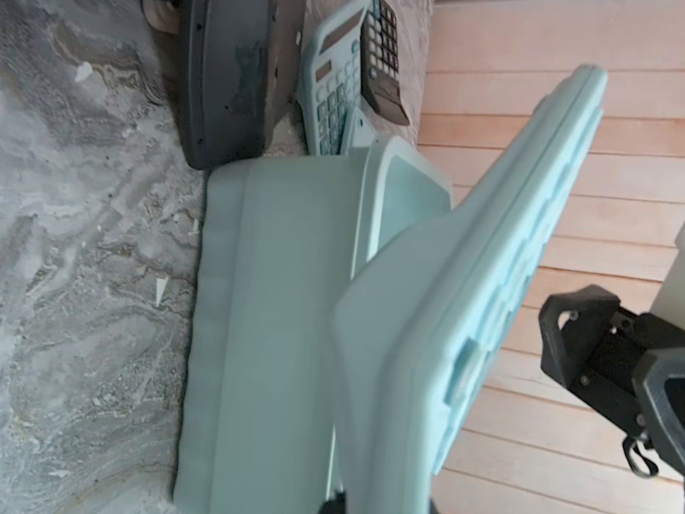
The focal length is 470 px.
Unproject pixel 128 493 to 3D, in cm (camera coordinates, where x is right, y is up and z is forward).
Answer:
(-13.6, -14.1, 31.9)

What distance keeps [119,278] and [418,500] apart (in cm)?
27.0

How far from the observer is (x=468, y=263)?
8.0cm

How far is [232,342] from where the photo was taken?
317 mm

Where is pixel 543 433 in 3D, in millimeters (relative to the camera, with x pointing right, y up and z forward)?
(335, -273, 770)

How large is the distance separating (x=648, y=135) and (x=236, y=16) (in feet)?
2.275

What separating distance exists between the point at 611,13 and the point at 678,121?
0.640 ft

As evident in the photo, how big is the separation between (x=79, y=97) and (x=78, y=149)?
1.00 inches

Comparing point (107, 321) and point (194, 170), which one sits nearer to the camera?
point (107, 321)

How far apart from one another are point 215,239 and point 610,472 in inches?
28.52

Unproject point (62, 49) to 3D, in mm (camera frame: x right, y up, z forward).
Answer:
(-139, 97, 247)

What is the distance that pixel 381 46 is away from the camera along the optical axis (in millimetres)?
553

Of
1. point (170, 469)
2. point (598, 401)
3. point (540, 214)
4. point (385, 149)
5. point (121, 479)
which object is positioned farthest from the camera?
point (170, 469)

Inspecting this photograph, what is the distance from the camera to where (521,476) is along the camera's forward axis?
2.573 feet

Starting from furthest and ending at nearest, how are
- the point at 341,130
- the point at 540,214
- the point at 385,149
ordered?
the point at 341,130 → the point at 385,149 → the point at 540,214

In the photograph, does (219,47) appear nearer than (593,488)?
Yes

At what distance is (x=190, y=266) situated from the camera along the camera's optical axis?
344 millimetres

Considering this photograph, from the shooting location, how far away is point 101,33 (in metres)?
0.263

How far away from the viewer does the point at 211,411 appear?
326 mm

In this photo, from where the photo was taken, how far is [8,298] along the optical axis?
0.239 m

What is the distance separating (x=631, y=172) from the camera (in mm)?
718

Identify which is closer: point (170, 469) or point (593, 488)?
point (170, 469)

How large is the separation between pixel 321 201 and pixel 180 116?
0.105m
